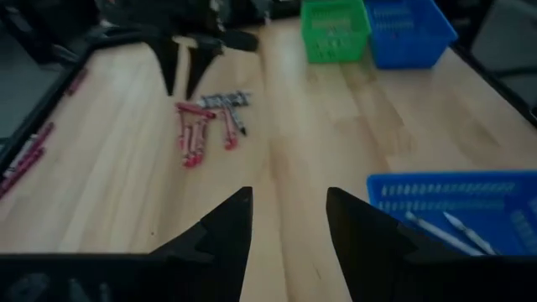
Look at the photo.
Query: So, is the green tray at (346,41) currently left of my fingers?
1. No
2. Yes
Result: 1. No
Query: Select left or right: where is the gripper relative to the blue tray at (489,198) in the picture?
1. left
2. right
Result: 1. left
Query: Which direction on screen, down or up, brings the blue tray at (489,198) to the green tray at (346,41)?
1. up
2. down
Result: 1. up
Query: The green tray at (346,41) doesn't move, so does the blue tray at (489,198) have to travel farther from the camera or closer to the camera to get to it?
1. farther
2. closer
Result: 1. farther
